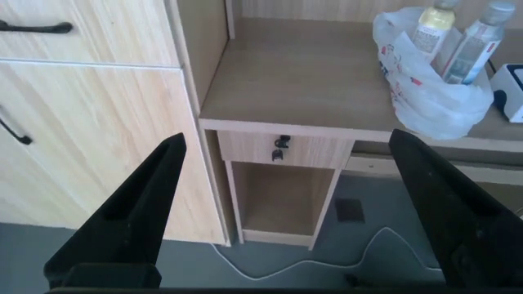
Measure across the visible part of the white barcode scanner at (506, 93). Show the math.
Real span: about 10.8 cm
Edge pixels: (506, 64), (506, 117)
Span in the image = 117 - 64 = 53 px
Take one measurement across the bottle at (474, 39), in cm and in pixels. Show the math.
Real span: about 5.6 cm
Edge pixels: (464, 33), (493, 51)
Span in the image = sqrt((493 - 464)^2 + (51 - 33)^2) = 34 px
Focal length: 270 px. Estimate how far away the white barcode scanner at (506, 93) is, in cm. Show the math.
Depth = focal length * real span / span in the image = 270 * 10.8 / 53 = 55.0 cm
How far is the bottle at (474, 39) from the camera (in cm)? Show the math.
Depth = focal length * real span / span in the image = 270 * 5.6 / 34 = 44.5 cm
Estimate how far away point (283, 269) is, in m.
1.036
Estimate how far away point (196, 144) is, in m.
0.603
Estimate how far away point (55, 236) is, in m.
1.137
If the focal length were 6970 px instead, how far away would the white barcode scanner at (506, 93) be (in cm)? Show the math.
Depth = focal length * real span / span in the image = 6970 * 10.8 / 53 = 1420.3 cm
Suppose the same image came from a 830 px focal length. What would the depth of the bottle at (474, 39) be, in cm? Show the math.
Depth = focal length * real span / span in the image = 830 * 5.6 / 34 = 136.7 cm
